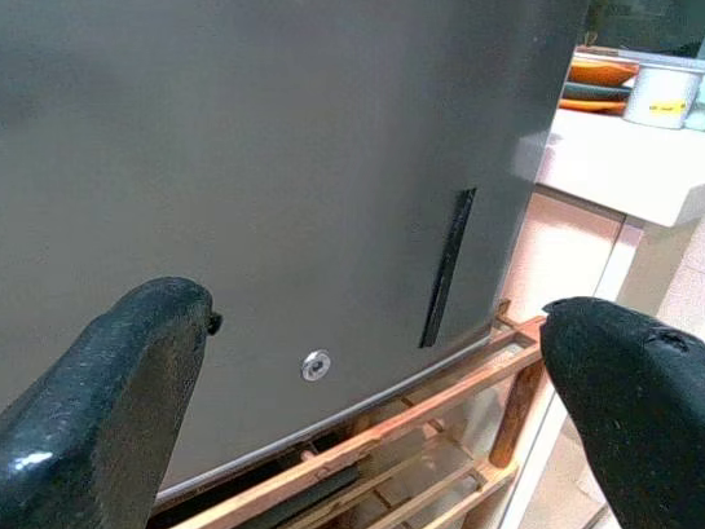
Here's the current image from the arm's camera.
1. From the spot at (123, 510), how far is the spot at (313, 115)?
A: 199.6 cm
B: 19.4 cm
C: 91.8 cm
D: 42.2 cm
B: 19.4 cm
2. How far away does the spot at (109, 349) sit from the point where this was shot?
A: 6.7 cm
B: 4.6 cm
A: 6.7 cm
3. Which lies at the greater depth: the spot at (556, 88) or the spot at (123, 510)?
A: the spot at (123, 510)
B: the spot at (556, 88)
B: the spot at (556, 88)
